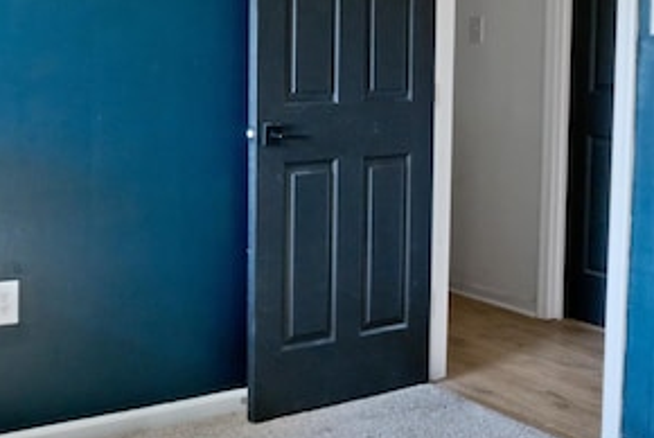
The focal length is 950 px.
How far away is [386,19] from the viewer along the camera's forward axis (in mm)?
3163

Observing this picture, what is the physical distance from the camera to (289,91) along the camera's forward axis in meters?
2.97

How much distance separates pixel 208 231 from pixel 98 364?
54cm

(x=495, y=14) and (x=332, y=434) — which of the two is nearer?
(x=332, y=434)

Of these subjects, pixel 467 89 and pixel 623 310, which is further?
pixel 467 89

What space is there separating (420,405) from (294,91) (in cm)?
113

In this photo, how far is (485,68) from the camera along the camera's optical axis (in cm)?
470

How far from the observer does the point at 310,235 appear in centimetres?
310

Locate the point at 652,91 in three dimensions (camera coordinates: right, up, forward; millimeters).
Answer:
(889, 357, 2722)

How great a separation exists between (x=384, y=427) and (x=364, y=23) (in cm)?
128

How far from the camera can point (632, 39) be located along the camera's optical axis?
274 cm

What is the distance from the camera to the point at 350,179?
317 cm

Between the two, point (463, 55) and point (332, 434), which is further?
point (463, 55)

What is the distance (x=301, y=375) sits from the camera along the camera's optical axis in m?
3.14

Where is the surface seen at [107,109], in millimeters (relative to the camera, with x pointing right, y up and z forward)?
(-658, 325, 2787)

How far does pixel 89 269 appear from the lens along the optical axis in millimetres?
2836

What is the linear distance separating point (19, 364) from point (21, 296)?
20 cm

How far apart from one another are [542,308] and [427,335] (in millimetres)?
1221

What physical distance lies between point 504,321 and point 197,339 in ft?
5.97

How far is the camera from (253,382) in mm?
3045

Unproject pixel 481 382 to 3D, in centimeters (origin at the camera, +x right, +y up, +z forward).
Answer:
(54, -58, 359)
